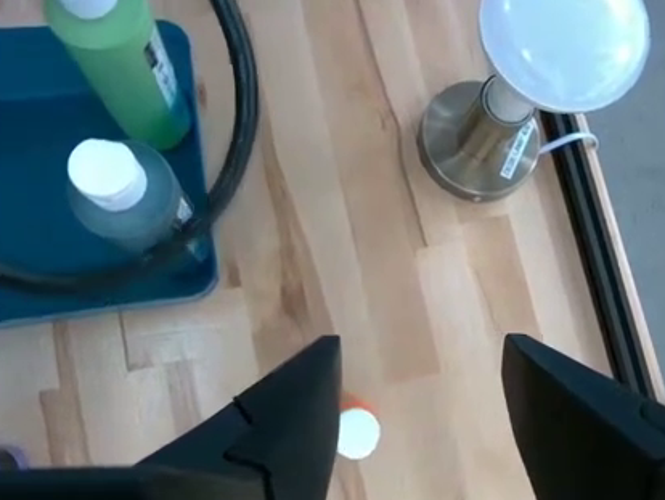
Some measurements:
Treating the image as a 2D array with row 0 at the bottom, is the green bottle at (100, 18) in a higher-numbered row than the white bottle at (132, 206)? yes
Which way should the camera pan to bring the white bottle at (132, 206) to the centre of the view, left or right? left
